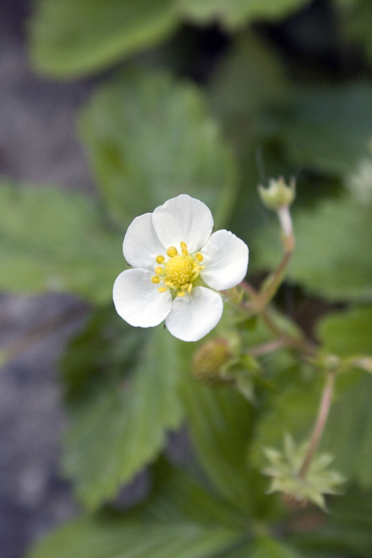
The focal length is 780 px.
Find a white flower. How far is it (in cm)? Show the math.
Location: (178, 269)
Endpoints: (156, 325), (202, 203)
Apparent span = √((202 - 156)² + (325 - 203)²) = 130 px
True span ≈ 1.6 cm
Depth = focal length × true span / apparent span = 780 × 1.6 / 130 = 9.6 cm
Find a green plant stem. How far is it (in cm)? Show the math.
Location: (318, 424)
Endpoints: (303, 477), (334, 371)
Apparent span = √((334 - 303)² + (477 - 371)²) = 110 px
True span ≈ 1.5 cm
Depth = focal length × true span / apparent span = 780 × 1.5 / 110 = 10.6 cm
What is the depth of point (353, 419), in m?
0.127
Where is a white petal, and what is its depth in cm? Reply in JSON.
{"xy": [224, 260], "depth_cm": 9.2}
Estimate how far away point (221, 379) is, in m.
0.107
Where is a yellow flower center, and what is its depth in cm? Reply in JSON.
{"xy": [178, 270], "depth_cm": 9.4}
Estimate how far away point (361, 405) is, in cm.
12.7
